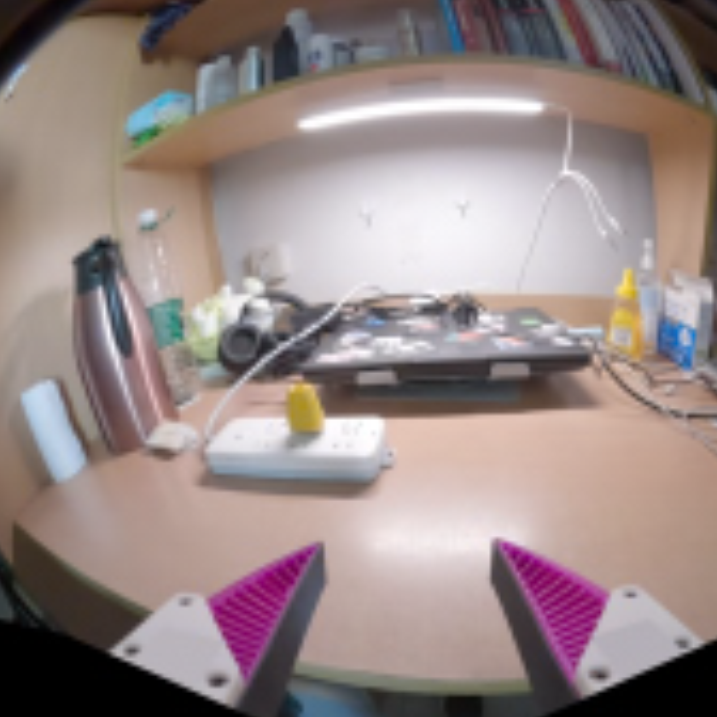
### Find a flat dark metallic tray-like appliance and give the pixel.
x=450, y=343

### Give me the depth of the point at x=463, y=164. Give it in meters. Roughly is fine.
~0.74 m

### Find the real distance, not the image one, between the flat white rectangular power strip at x=296, y=450 and the point at x=497, y=104. Give it in meters. Roughly is fine.
~0.54 m

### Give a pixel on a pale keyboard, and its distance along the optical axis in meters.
This photo doesn't show any pale keyboard.

### Give the pixel coordinates of a small boxy yellow charger.
x=305, y=416

### Give the pixel coordinates of the long glowing strip lamp.
x=416, y=108

